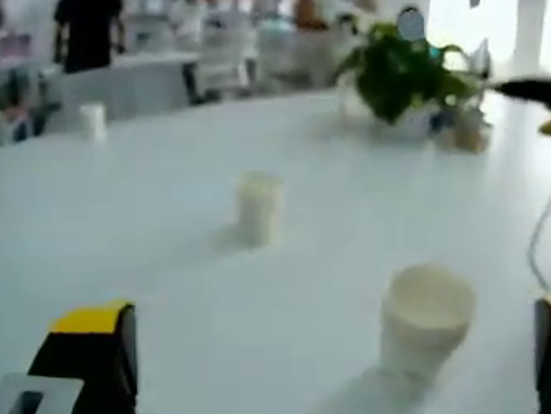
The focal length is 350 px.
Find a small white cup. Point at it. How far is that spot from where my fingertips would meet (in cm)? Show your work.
Where the fingertips would meet: at (317, 293), depth ≈ 12.4 cm
Small white cup: at (259, 200), depth ≈ 48.3 cm
Ahead = object depth − fingertip depth = 48.3 − 12.4 = 35.9 cm
Right of the fingertips ≈ -8.7 cm
Down from the fingertips ≈ 0.9 cm
Total distance = √(ahead² + right² + down²) = √(35.9² + (-8.7)² + 0.9²) = 37.0 cm
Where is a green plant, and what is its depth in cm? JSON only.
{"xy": [401, 73], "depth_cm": 87.0}
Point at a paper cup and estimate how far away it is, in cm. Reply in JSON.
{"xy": [428, 304], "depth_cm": 25.2}
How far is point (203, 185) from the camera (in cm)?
66.2
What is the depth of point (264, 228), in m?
0.50
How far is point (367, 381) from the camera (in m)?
0.29
